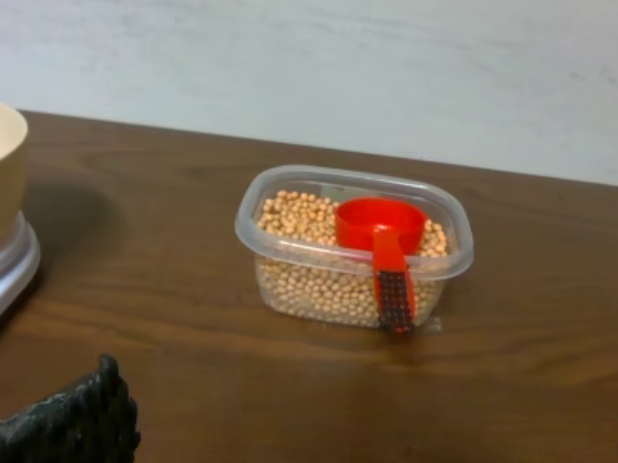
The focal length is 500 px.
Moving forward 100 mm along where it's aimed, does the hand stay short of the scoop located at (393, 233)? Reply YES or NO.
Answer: YES
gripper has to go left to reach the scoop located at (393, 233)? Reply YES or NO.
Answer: NO
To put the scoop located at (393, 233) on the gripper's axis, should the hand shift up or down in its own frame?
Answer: down
